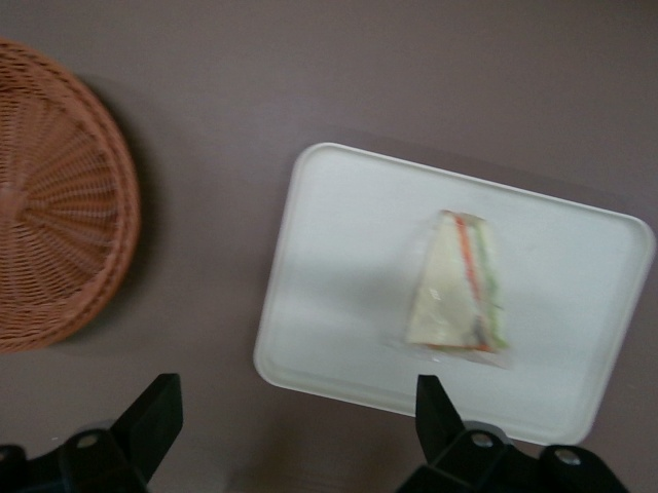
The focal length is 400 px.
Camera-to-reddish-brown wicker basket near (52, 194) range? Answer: 40.3 centimetres
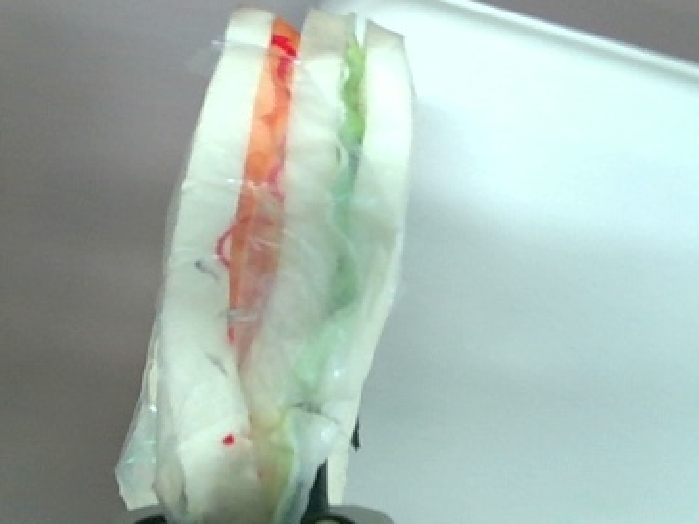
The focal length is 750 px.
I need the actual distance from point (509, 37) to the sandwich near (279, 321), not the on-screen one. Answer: 20.3 centimetres
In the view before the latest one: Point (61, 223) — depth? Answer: 40.7 centimetres
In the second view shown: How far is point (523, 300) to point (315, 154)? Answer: 19.4 centimetres
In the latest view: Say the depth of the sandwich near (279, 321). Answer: 12.7 centimetres
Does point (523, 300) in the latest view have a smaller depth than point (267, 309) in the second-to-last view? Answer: Yes
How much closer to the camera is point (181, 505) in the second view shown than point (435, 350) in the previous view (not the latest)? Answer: 30.9 centimetres
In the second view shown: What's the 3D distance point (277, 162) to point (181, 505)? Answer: 6.2 centimetres
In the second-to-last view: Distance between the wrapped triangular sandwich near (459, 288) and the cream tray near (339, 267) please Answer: 12.8 centimetres
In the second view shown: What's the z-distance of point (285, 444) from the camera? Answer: 12.2 centimetres
